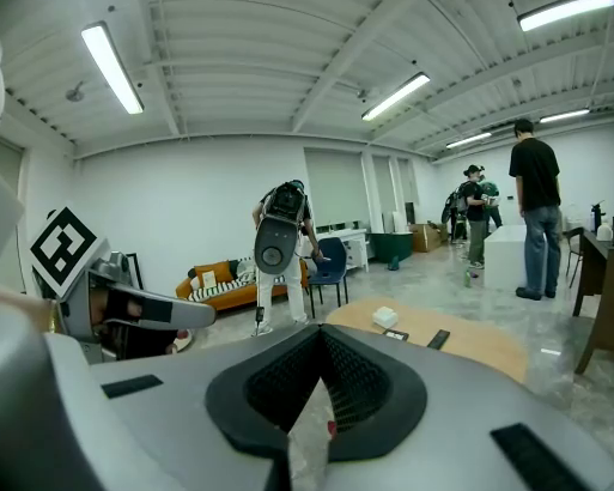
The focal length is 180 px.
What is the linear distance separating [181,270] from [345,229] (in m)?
2.970

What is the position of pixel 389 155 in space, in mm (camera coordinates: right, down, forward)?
(2201, -2428, 4195)

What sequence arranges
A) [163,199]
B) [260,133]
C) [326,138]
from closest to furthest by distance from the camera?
[163,199]
[260,133]
[326,138]

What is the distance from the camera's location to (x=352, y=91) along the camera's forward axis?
2.107m

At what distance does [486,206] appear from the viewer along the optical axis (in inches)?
74.88

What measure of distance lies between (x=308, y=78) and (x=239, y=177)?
1805 millimetres

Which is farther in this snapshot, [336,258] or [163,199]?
[163,199]

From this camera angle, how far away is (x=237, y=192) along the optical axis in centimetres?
276.5

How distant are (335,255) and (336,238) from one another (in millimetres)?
209

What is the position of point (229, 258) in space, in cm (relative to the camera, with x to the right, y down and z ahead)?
(-124.0, 20.6, 276.9)

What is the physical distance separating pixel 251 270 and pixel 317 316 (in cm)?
114.6

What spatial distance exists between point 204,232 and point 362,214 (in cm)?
327.5

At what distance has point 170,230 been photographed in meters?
2.395

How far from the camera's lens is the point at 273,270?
1.421 m

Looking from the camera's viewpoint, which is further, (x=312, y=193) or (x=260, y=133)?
(x=312, y=193)

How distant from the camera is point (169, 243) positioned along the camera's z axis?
239.9cm

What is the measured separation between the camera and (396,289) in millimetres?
2225

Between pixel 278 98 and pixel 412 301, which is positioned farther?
pixel 278 98

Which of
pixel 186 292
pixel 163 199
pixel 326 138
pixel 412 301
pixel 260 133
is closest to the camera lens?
pixel 412 301

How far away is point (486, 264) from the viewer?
5.028 feet

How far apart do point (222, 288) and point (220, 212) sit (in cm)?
118.3

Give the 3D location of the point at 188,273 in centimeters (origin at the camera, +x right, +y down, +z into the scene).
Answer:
(-175.2, 42.7, 241.9)

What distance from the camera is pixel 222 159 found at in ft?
8.620
